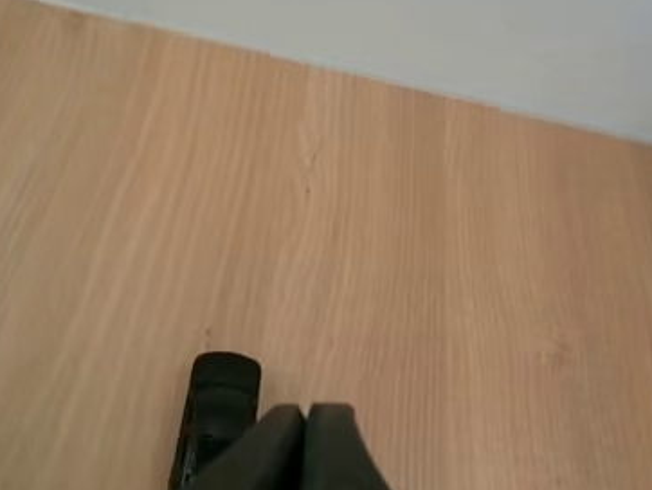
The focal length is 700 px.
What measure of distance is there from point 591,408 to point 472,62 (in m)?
0.207

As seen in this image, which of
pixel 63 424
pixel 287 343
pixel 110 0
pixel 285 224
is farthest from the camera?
pixel 110 0

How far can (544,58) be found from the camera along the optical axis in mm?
395

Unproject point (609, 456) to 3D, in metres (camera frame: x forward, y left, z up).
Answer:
(0.304, -0.128, -0.096)

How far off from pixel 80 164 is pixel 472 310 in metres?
0.201

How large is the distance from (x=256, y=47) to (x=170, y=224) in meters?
0.136

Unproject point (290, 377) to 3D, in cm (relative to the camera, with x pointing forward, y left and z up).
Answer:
(29.9, 1.4, -5.6)

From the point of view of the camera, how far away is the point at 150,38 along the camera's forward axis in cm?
40.3

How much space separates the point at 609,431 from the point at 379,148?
18.8 centimetres

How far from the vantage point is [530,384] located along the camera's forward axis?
31.8 centimetres

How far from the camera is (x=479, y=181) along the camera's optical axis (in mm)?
387

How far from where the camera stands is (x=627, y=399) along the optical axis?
32.3 cm

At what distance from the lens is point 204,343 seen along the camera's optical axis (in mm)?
301

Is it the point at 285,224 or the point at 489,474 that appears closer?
the point at 489,474

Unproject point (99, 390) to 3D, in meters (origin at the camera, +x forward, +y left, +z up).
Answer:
(0.282, 0.088, -0.057)

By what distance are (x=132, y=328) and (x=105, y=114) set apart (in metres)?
0.124

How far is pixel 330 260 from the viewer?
337 millimetres

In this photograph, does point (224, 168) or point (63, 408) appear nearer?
point (63, 408)

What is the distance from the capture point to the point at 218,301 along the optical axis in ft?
1.030

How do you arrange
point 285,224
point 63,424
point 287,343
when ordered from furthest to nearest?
point 285,224, point 287,343, point 63,424

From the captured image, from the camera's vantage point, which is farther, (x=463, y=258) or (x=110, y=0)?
(x=110, y=0)

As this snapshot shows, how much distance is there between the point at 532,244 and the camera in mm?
368

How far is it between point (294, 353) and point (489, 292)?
0.345 ft
